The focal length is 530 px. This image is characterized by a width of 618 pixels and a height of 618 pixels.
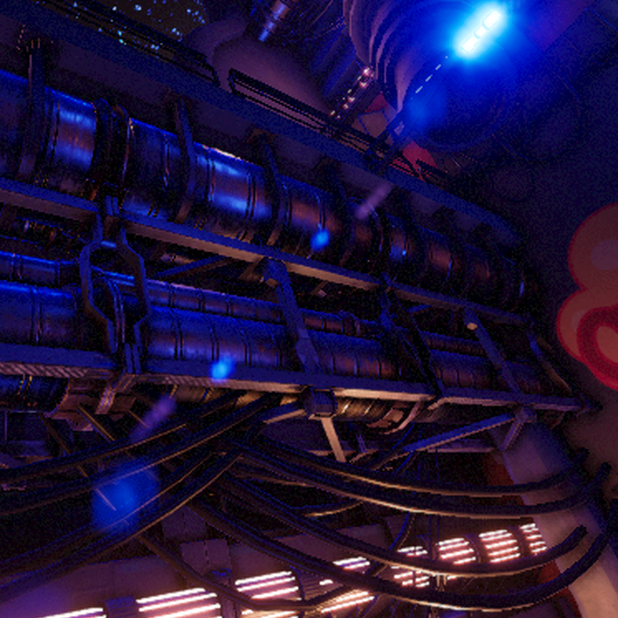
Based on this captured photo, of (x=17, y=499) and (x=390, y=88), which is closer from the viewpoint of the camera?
(x=17, y=499)

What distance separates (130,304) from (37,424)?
4.00 m

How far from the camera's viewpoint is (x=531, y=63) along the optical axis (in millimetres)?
13935

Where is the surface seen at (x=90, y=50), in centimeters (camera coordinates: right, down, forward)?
(-290, -341, 673)

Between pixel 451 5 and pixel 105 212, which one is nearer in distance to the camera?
pixel 105 212

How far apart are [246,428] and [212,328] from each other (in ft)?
4.25

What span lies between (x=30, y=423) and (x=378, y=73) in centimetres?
1144

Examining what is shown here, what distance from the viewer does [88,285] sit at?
543cm

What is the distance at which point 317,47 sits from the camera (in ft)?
131

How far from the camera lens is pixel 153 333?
5920 millimetres

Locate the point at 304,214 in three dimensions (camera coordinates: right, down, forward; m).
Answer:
(-0.11, -1.53, 8.50)

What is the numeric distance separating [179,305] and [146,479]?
3.62m

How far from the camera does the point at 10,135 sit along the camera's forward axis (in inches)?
225

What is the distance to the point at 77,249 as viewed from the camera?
8233 millimetres

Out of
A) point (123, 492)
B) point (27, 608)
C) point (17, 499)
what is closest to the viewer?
point (17, 499)

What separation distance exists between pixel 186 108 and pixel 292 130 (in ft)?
6.94

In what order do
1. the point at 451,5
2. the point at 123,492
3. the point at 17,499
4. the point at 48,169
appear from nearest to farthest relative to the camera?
the point at 17,499 < the point at 48,169 < the point at 123,492 < the point at 451,5

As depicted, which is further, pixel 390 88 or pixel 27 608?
pixel 390 88

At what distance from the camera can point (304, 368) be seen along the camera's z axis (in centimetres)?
677

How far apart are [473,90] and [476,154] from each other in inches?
123

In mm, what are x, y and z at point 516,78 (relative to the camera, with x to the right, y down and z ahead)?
(4544, -5120, 11903)

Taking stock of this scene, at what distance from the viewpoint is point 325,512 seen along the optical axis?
7.56 m

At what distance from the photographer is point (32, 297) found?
17.2 feet
